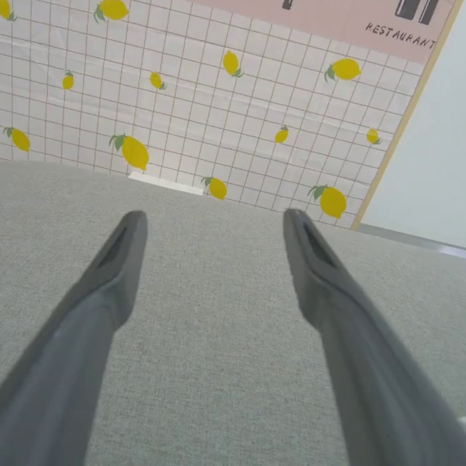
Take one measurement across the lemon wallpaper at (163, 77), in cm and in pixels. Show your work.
Physical size ~ 46.2 cm
Edges: (142, 171), (181, 1)
Apparent size = sqrt((181 - 142)**2 + (171 - 1)**2) = 174 px
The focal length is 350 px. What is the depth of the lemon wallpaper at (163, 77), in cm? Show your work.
Distance = focal length * physical size / apparent size = 350 * 46.2 / 174 = 92.9 cm
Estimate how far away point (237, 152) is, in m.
0.98
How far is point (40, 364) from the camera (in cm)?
6.2
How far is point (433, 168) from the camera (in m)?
1.12
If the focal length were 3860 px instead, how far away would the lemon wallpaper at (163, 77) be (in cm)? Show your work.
Distance = focal length * physical size / apparent size = 3860 * 46.2 / 174 = 1024.9 cm
